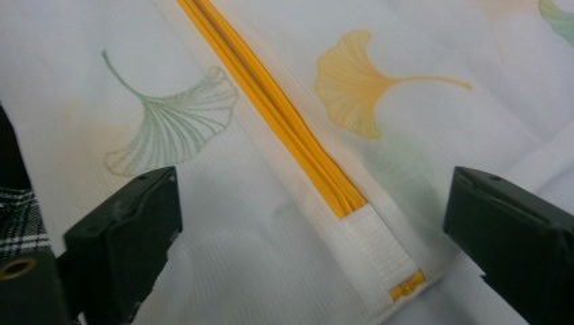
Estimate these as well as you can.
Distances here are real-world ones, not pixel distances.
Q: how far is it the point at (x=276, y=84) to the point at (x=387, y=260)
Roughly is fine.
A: Around 3 in
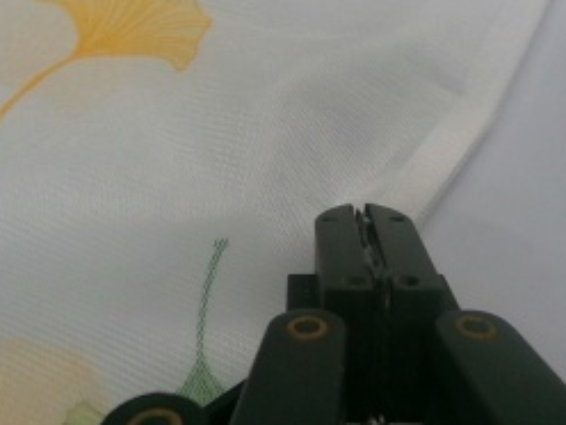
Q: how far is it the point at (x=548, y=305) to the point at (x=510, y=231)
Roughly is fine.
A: Around 1 in
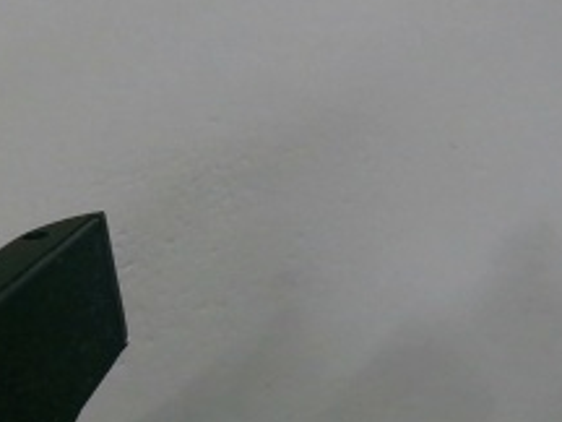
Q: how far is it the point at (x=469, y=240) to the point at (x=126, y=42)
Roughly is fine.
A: Around 5 in
